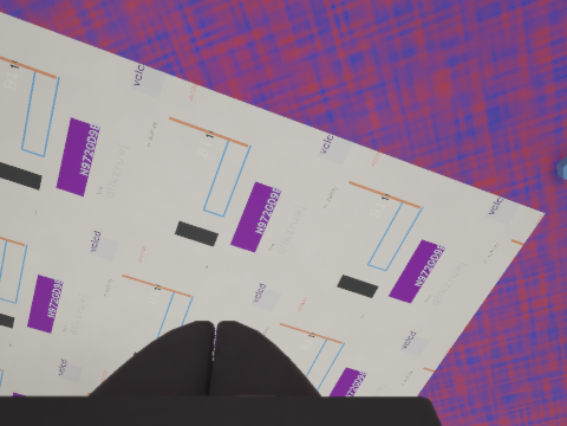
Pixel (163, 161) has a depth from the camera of 21.1 centimeters.
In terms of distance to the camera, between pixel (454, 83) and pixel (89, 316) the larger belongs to pixel (89, 316).
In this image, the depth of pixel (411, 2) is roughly 19.0 centimeters.
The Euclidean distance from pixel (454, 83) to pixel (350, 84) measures 4.3 centimeters.
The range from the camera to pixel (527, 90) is 20.7 centimeters.
